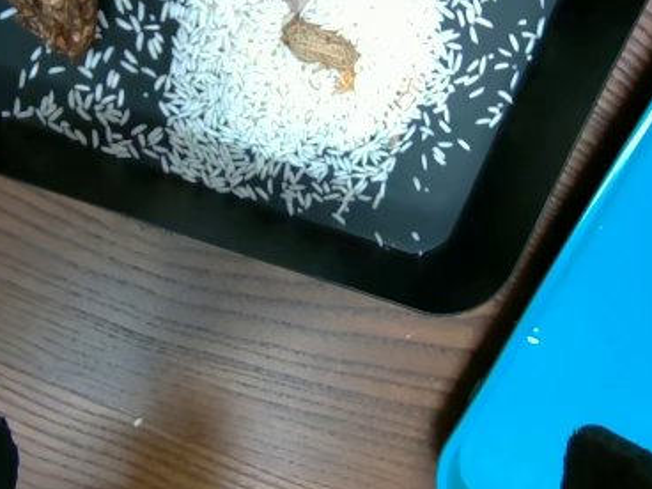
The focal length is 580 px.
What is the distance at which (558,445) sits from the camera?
282 millimetres

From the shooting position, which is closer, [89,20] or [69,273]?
[89,20]

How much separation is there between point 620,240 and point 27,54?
24.9 centimetres

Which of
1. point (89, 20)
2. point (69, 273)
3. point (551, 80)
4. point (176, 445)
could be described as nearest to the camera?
point (89, 20)

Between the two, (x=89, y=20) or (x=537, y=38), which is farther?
(x=537, y=38)

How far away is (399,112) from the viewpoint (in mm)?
224

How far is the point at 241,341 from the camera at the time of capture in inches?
9.95

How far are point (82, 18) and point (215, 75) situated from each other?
0.162 feet

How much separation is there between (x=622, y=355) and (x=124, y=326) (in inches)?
8.83

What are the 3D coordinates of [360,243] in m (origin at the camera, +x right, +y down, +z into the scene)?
(0.014, 0.000, 0.238)

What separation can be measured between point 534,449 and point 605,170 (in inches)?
5.33

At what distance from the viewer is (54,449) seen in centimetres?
26.2

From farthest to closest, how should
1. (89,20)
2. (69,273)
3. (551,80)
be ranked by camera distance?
1. (69,273)
2. (551,80)
3. (89,20)

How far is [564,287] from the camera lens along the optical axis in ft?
0.838

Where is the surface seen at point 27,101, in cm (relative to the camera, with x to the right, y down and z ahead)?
(-11.3, -5.4, 21.0)

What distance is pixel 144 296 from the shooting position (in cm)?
24.2

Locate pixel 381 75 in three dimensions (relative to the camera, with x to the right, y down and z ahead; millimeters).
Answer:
(21, -64, 218)

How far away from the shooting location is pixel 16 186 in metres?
0.223

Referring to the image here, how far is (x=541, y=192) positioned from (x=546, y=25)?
0.216 ft

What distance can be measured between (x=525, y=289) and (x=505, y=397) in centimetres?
5.4

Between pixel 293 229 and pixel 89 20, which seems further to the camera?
pixel 293 229

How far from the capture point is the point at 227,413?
26.4 cm

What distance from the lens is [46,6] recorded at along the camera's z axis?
0.589 ft
